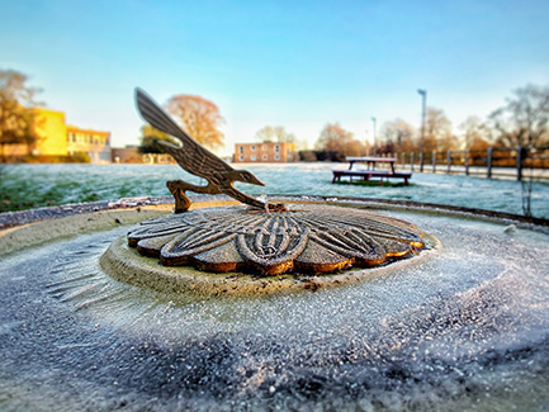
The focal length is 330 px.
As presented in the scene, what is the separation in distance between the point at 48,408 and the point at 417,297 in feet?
6.06

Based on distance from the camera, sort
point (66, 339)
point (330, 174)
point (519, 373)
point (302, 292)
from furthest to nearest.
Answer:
point (330, 174) > point (302, 292) > point (66, 339) > point (519, 373)

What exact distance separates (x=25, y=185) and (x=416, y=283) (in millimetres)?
9386

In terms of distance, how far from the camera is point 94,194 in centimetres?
635

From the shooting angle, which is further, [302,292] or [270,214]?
[270,214]

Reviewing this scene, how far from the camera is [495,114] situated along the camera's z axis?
968 inches

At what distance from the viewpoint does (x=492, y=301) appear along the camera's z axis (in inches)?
77.0

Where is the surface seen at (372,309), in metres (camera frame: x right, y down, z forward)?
(0.56, 0.59, 1.88)

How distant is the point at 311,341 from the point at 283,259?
0.70 meters

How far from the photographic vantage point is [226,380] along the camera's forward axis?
4.53 feet

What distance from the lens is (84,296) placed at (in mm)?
2325

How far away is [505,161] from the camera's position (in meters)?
14.5

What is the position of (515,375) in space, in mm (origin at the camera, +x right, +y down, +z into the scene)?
(956, 668, 1290)

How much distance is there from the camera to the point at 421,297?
202 centimetres

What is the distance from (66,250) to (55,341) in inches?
79.8

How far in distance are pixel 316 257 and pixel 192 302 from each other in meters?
0.85

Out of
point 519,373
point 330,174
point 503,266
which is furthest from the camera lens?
point 330,174

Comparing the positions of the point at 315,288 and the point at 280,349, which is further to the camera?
the point at 315,288

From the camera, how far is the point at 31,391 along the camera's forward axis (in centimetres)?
140

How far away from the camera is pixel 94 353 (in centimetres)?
164

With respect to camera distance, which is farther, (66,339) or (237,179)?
(237,179)

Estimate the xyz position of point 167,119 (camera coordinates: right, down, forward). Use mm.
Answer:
(-916, -758, 2861)

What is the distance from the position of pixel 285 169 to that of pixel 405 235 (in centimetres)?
1485
